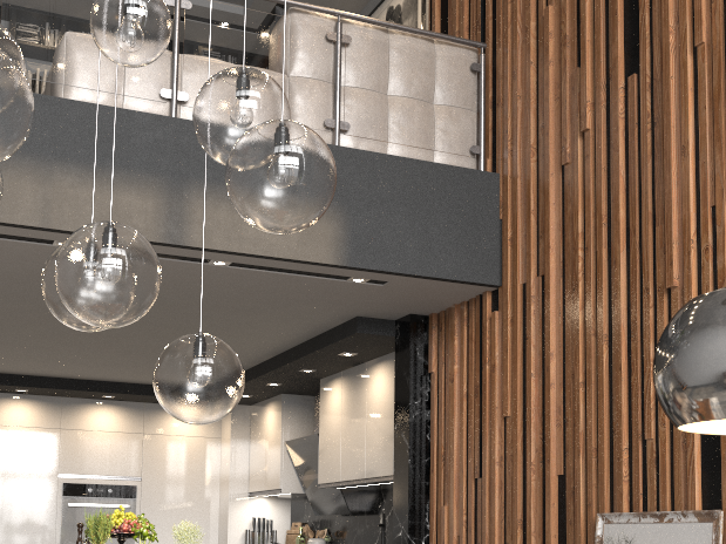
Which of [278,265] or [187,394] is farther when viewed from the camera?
[278,265]

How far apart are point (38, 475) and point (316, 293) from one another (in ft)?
14.2

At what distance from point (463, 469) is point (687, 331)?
161 inches

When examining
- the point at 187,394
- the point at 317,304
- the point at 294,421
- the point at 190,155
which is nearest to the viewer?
the point at 187,394

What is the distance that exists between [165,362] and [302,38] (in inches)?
122

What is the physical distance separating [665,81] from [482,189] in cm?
130

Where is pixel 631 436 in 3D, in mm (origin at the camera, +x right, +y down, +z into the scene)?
(1126, 690, 4302)

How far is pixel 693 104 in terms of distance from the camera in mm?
4279

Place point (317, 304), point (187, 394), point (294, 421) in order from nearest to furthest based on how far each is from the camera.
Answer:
point (187, 394) → point (317, 304) → point (294, 421)

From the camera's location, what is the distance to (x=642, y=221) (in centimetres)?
443

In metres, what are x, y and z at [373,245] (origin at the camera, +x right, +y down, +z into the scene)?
(0.05, -0.12, 5.15)

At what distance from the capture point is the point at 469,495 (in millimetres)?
5403

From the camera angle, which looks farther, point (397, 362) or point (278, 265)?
point (397, 362)

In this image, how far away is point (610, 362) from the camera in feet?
14.8

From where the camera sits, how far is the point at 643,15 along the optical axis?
4640 millimetres

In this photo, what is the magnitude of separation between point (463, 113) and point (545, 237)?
0.97 m

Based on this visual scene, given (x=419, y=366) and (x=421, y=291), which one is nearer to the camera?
(x=421, y=291)

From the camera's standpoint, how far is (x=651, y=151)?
448 cm

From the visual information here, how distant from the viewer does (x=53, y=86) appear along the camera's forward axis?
4.90 m

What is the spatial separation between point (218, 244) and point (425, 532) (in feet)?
7.01

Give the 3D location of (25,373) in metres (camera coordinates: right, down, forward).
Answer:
(-2.79, 0.83, 8.34)

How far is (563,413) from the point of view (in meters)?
4.76

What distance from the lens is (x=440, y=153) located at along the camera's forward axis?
557 cm
